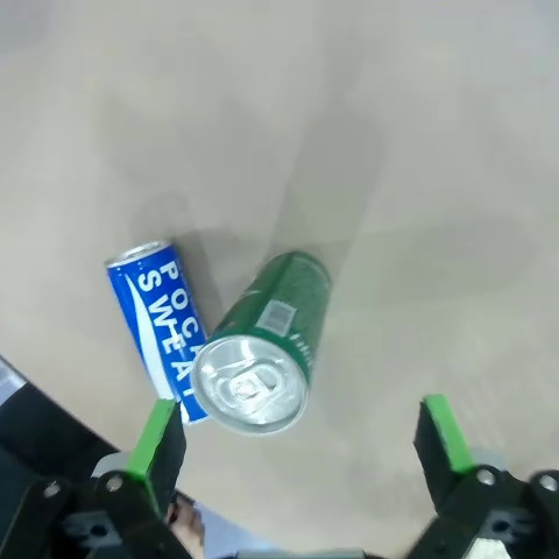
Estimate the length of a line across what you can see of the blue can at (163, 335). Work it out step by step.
Physical size ≈ 5.0 cm
Opposite edges: (135, 345), (201, 323)
Apparent size = √((201 − 135)² + (345 − 323)²) = 70 px
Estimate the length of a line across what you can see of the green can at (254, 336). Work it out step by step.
Physical size ≈ 4.6 cm
Opposite edges: (217, 326), (316, 354)
Apparent size = √((316 − 217)² + (354 − 326)²) = 103 px
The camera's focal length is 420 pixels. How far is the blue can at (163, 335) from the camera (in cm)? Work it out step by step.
Distance from the camera = focal length × physical size / apparent size = 420 × 5.0 / 70 = 30.0 cm
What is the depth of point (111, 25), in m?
0.255
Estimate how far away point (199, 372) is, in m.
0.179
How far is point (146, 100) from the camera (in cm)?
27.0
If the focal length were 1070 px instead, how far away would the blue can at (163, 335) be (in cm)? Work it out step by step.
Distance from the camera = focal length × physical size / apparent size = 1070 × 5.0 / 70 = 76.4 cm
